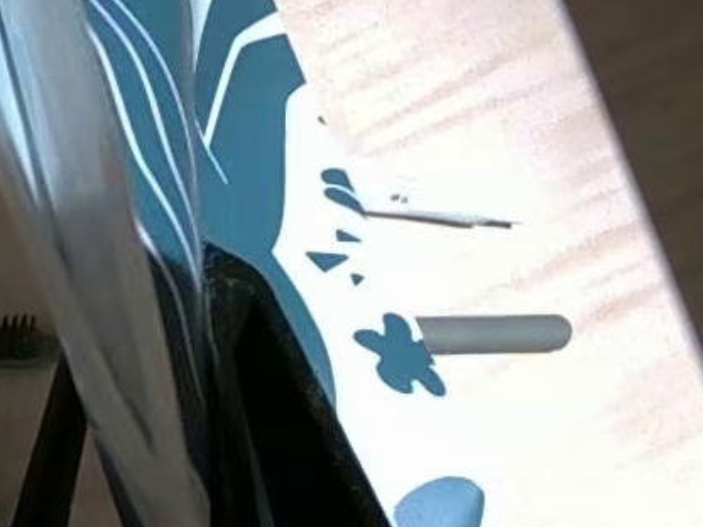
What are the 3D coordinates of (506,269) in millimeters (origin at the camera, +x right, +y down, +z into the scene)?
(43, 2, 344)

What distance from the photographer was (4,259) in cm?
29.4

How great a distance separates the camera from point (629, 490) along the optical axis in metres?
0.35

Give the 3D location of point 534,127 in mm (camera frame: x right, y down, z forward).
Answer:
(52, -41, 355)

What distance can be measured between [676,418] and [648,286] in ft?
0.13

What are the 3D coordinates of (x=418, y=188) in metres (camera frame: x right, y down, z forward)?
(0.018, -0.022, 0.337)

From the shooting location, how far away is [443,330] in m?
0.33

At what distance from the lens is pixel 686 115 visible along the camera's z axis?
0.38 m

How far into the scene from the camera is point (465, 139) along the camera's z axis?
0.34 meters

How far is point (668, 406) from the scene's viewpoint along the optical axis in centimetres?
35.7

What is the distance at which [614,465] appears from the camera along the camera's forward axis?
1.141 ft

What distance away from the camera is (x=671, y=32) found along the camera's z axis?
37.8 cm

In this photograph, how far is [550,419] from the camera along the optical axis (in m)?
0.34
